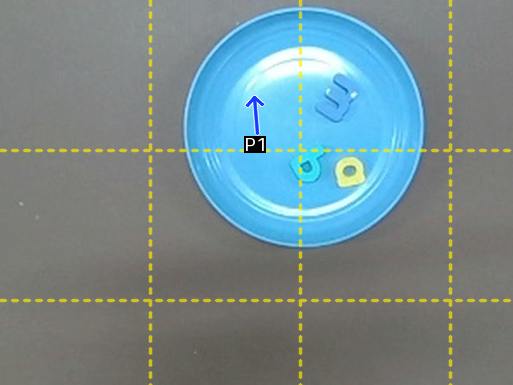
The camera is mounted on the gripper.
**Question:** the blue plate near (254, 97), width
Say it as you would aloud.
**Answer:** Twenty centimetres

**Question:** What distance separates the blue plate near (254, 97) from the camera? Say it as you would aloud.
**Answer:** Fifty-six centimetres

